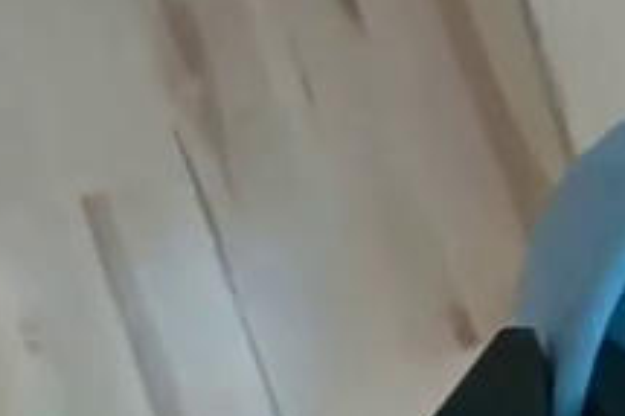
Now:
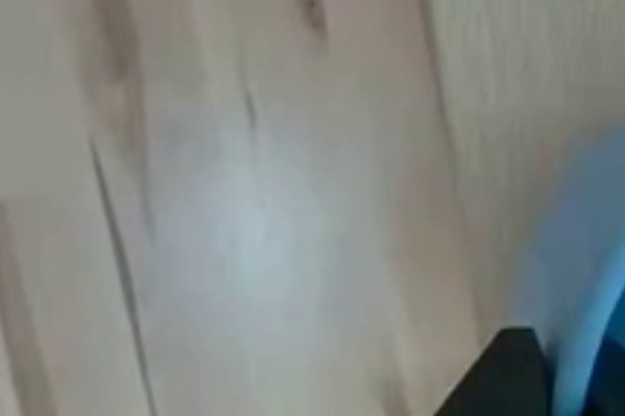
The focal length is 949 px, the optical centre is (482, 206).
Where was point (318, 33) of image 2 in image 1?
[357, 21]
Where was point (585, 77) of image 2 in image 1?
out of view
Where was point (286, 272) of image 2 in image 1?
[354, 220]
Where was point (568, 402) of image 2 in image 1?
on the gripper
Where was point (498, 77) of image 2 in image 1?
out of view
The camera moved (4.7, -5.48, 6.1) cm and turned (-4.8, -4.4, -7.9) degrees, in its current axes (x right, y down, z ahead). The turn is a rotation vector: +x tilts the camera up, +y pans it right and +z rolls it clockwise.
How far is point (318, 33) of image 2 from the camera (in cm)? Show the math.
Match in image 1: (357, 21)
Lens distortion: small
Corrected for the turn = (357, 21) rotated by (4.8, 4.4, 7.9) degrees = (461, -72)
Shift in x = 461 - 318 = 143 px
Pixels from centre = 461 - 482 = -21 px
Depth = (focal length × move right - pixels from centre × move ahead) / shift = (949 × 4.7 - (-21) × 6.1) / 143 = (4460.3 - (-128.1)) / 143 = 4588.4 / 143 = 32.1 cm
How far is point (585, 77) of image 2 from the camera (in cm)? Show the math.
Match in image 1: out of view, so can't triangulate
Depth by eye ≈ 18.5 cm
